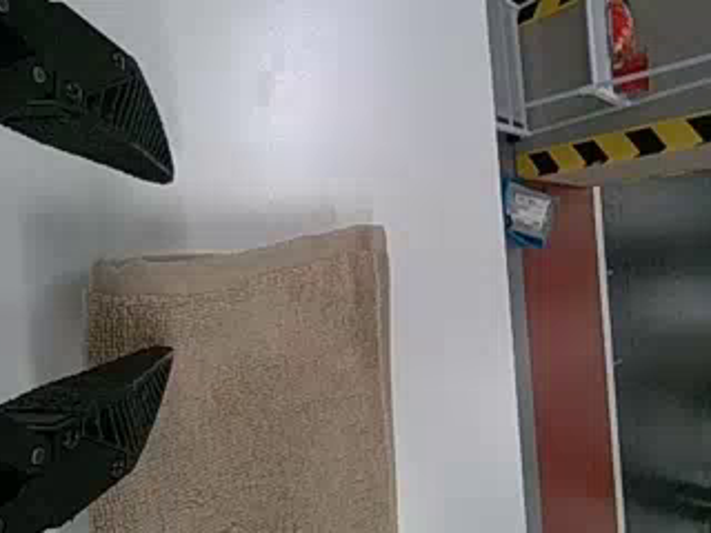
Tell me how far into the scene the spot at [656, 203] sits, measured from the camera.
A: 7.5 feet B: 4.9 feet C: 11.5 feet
C
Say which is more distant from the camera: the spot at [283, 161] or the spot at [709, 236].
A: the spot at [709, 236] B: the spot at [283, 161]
A
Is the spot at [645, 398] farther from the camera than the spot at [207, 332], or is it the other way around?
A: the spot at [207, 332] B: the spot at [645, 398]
B
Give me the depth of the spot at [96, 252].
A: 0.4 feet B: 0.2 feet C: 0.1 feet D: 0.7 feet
D
